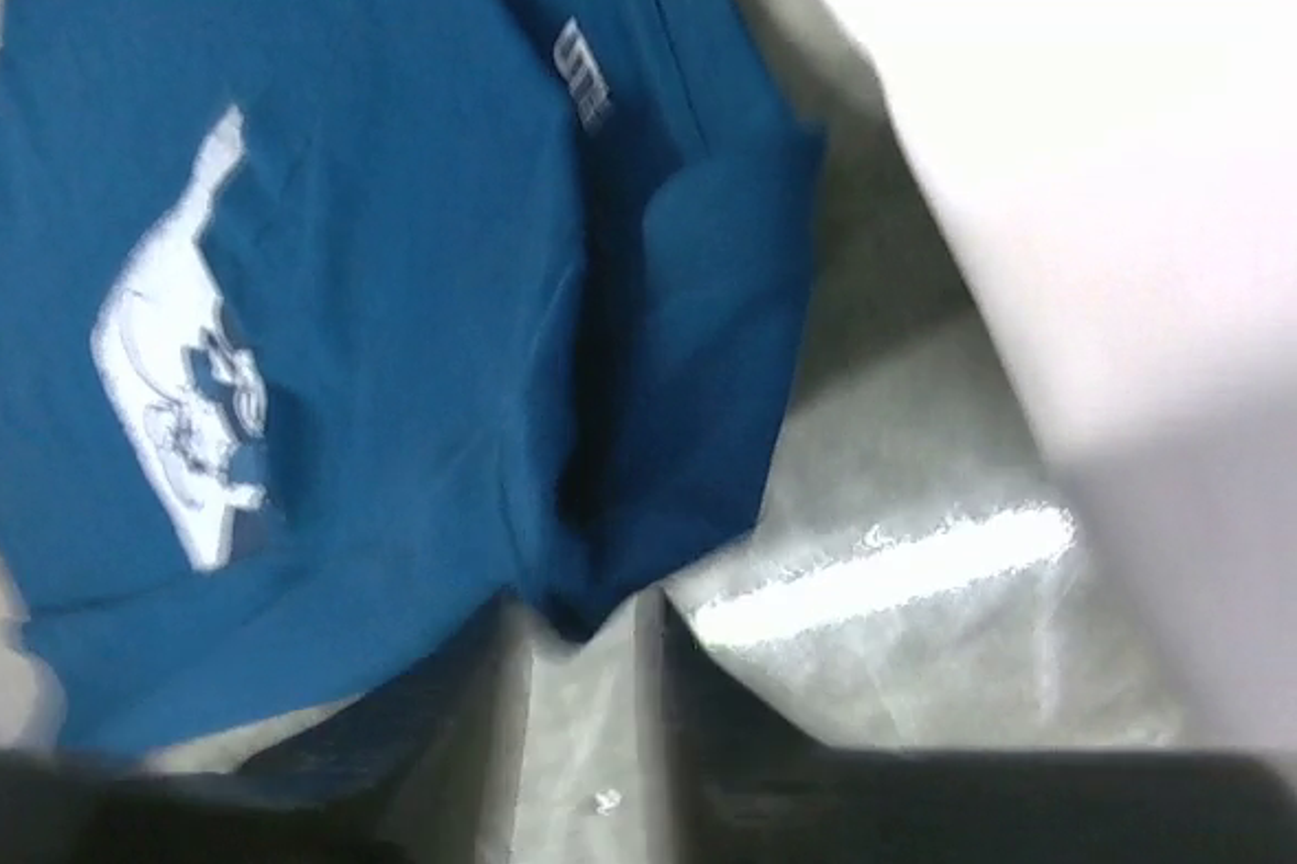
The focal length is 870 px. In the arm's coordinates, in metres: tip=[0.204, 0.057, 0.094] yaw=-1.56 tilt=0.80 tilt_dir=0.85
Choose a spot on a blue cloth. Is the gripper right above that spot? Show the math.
Blue cloth: at (361, 306)
Where the gripper would land: (698, 532)
Offset right in the image ≈ -0.159 m
Offset up in the image ≈ 0.026 m
Image right, in the arm's axes = (cos(yaw), sin(yaw)) = (cos(-1.56), sin(-1.56)) = (0.011, -1.000)
Image up, in the arm's axes = (-sin(yaw), cos(yaw)) = (1.000, 0.011)
Move = offset right × image right + offset up × image up = -0.159 × (0.011, -1.000) + 0.026 × (1.000, 0.011) = (0.024, 0.159) m
Goal = tip + move = (0.204, 0.057) + (0.024, 0.159) = (0.228, 0.216) m
Distance to move = √(0.024² + 0.159²) = 0.161 m
Lined up (within 0.02 m)? 0.161 ≥ 0.02, so no
